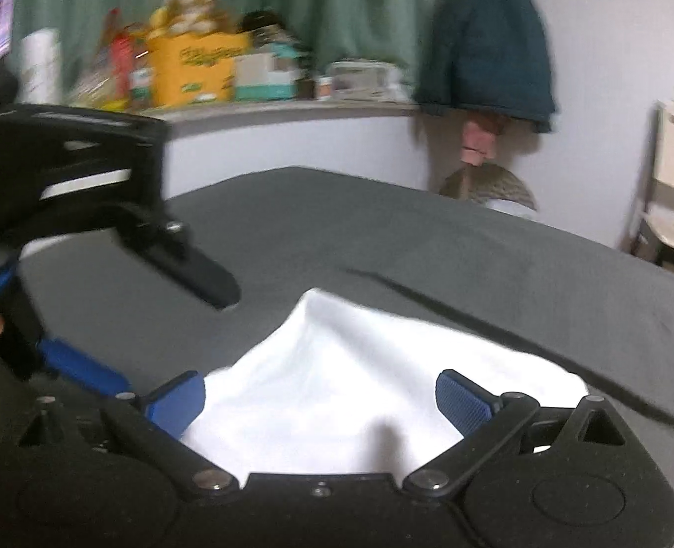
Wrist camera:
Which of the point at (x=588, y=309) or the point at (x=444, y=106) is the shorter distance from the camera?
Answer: the point at (x=588, y=309)
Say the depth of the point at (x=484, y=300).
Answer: 36.9 centimeters
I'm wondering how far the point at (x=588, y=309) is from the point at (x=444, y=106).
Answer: 108.5 centimeters
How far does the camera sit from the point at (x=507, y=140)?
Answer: 146.0 centimeters
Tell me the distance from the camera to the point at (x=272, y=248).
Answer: 44.2 centimeters
